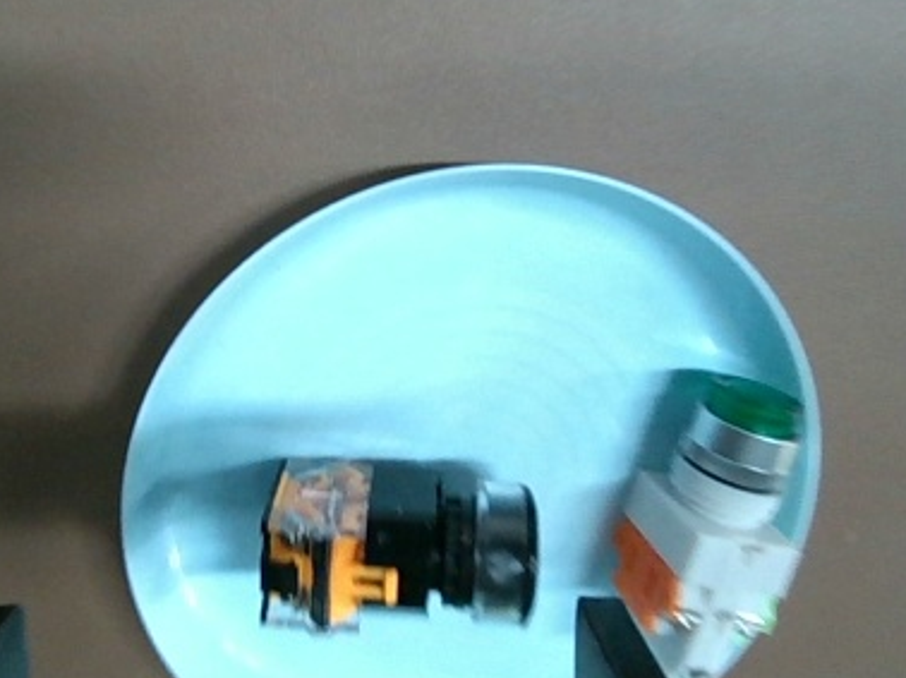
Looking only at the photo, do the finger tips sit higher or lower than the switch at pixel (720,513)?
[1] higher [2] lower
[2] lower

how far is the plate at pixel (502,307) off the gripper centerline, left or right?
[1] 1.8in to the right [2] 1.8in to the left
[1] 1.8in to the right

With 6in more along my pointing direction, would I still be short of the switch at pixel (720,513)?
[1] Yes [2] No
[2] No

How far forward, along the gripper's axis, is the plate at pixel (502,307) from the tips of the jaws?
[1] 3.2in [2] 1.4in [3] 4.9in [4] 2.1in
[1] 3.2in

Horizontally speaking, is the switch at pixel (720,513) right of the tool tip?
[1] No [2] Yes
[2] Yes

